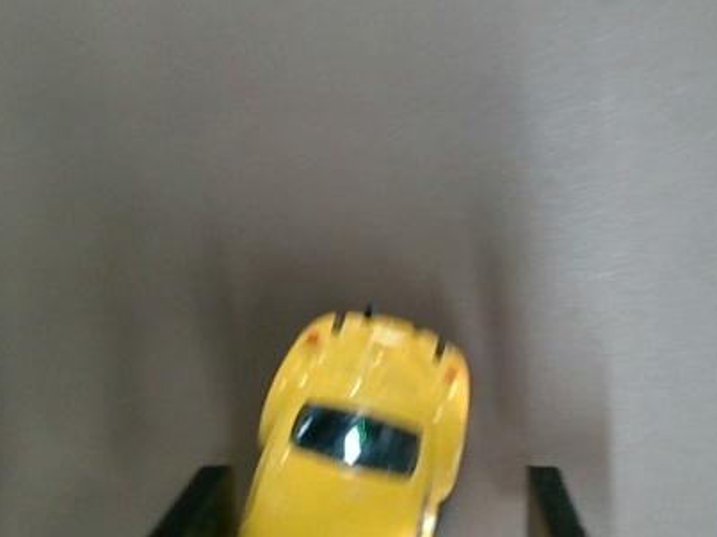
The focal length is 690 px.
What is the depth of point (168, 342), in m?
0.171
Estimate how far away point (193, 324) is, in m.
0.171
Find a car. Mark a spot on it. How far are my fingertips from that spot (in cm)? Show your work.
Where the fingertips would meet: at (378, 494), depth: about 16.4 cm
Car: at (363, 425), depth: about 13.6 cm
Forward = object depth - fingertip depth = 13.6 - 16.4 = -2.8 cm
Right of the fingertips: about -0.1 cm
Down from the fingertips: about -2.4 cm
Straight-line distance = sqrt(forward^2 + right^2 + down^2) = sqrt((-2.8)^2 + (-0.1)^2 + (-2.4)^2) = 3.7 cm
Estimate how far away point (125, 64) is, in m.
0.169
